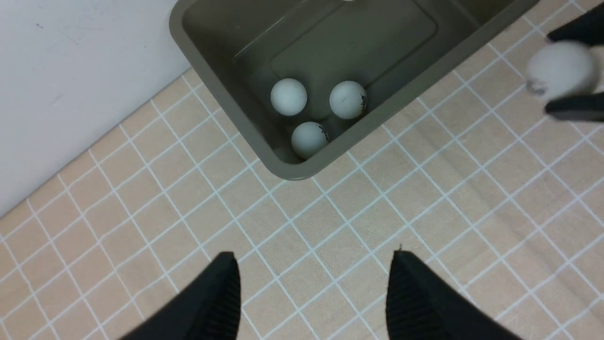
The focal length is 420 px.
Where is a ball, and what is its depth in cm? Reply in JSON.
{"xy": [349, 95], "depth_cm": 43.9}
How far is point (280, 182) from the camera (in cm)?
46.9
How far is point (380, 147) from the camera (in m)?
0.458
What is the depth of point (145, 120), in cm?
51.3
